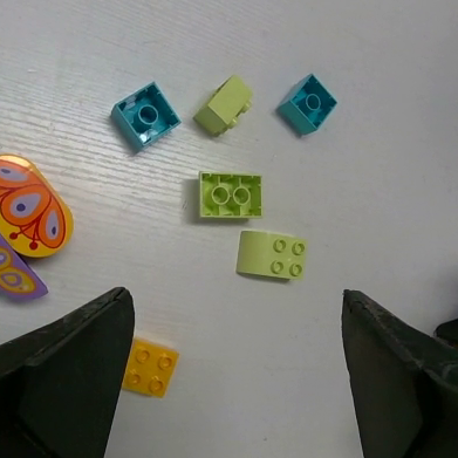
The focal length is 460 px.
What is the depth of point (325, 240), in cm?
38.4
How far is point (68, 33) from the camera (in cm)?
30.0
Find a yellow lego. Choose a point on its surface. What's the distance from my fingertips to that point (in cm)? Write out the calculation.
Where the fingertips would meet: at (235, 299), depth ≈ 14.9 cm
Yellow lego: at (150, 367), depth ≈ 30.4 cm
Forward = object depth - fingertip depth = 30.4 - 14.9 = 15.5 cm
Right of the fingertips ≈ -6.2 cm
Down from the fingertips ≈ 6.2 cm
Straight-line distance = √(forward² + right² + down²) = √(15.5² + (-6.2)² + 6.2²) = 17.8 cm
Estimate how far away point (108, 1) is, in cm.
31.1
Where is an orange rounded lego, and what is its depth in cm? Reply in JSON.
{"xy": [9, 190], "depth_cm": 25.8}
